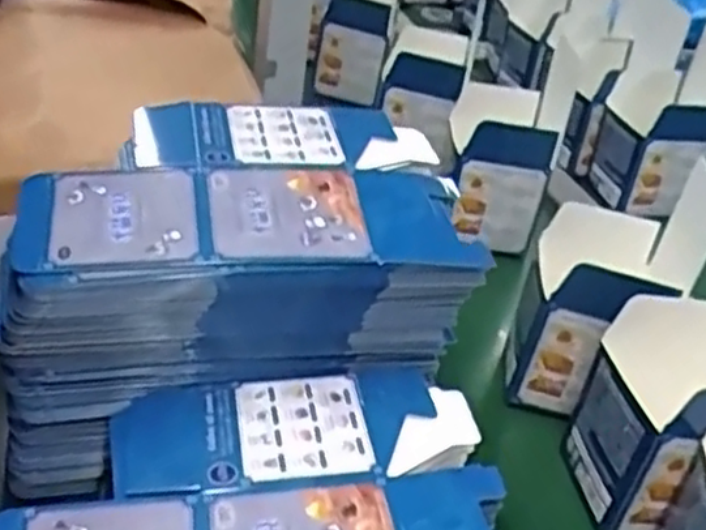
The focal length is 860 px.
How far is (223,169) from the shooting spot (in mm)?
487

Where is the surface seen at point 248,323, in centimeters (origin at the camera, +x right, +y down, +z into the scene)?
(-5.6, 3.1, 45.9)

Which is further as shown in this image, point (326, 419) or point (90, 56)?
point (90, 56)

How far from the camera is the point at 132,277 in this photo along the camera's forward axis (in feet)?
1.399

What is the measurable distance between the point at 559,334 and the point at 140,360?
0.893 feet

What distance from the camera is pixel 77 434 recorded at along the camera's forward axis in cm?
46.9

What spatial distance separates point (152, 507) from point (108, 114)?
0.359 metres

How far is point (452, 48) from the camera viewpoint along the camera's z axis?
87.4 centimetres

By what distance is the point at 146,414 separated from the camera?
456 mm

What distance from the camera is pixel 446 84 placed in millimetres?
820

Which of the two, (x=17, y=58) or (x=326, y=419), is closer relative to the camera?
(x=326, y=419)

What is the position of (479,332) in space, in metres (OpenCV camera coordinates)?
(0.119, 0.063, 0.816)

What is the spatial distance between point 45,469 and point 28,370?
6.5cm

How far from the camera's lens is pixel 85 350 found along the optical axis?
444 mm

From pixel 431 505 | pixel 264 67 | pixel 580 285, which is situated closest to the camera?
pixel 431 505

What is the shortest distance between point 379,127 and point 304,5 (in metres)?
0.289

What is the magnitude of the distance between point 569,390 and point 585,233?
11.3cm

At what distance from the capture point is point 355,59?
3.064 feet

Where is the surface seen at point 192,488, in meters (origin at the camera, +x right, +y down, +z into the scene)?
(-0.077, 0.107, 0.413)

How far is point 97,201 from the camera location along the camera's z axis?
1.502ft

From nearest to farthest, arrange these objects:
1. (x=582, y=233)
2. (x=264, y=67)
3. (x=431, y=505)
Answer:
(x=431, y=505) < (x=582, y=233) < (x=264, y=67)

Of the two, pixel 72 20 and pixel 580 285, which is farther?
pixel 72 20

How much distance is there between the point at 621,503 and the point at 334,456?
184mm
